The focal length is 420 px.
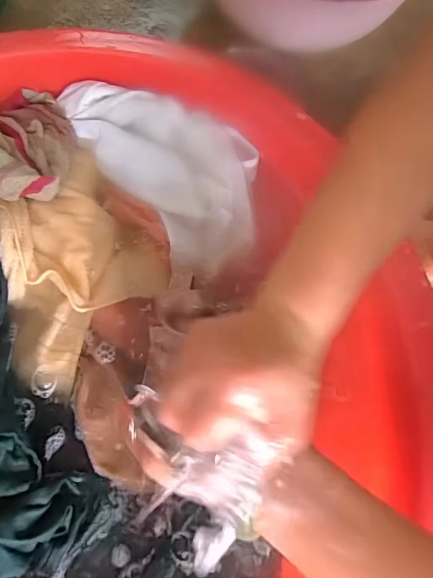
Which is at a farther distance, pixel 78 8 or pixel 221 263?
pixel 78 8

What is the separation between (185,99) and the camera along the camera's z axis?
44.5 centimetres

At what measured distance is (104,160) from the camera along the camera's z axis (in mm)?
439

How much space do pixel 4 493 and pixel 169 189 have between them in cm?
30.0

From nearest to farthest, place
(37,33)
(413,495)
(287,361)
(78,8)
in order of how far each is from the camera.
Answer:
(287,361)
(413,495)
(37,33)
(78,8)

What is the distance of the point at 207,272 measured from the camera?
431 millimetres

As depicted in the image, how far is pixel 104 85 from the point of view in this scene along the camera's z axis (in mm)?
440

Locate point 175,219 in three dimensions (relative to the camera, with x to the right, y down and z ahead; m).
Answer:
(-0.045, -0.076, 0.437)

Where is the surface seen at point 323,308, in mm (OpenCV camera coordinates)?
(65, 8, 292)

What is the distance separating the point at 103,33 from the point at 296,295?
0.373 meters

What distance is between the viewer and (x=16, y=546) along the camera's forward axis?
0.325 meters

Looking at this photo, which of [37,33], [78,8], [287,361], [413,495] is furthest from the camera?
[78,8]

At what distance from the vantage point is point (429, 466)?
0.375 meters

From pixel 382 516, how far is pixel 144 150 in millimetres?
357

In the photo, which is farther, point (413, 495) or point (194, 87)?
point (194, 87)

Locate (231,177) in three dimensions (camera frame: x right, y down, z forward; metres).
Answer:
(0.015, -0.126, 0.455)

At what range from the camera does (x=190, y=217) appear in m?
0.441

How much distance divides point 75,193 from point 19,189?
62 millimetres

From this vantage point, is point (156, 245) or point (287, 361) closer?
point (287, 361)

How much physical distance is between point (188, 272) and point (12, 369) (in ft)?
0.631

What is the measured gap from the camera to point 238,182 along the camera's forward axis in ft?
1.498

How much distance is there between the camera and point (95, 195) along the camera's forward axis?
43.1cm

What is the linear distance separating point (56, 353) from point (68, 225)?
12.4cm
